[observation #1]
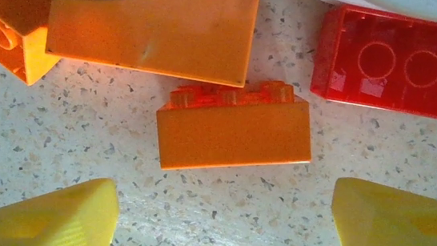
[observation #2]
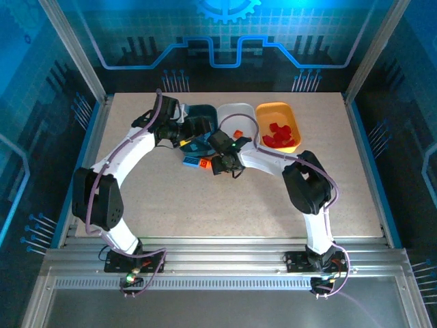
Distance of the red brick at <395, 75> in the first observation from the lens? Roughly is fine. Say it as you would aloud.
Ten centimetres.
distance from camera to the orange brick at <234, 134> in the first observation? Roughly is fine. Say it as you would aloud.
Ten centimetres.
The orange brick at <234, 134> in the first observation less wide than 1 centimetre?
No.
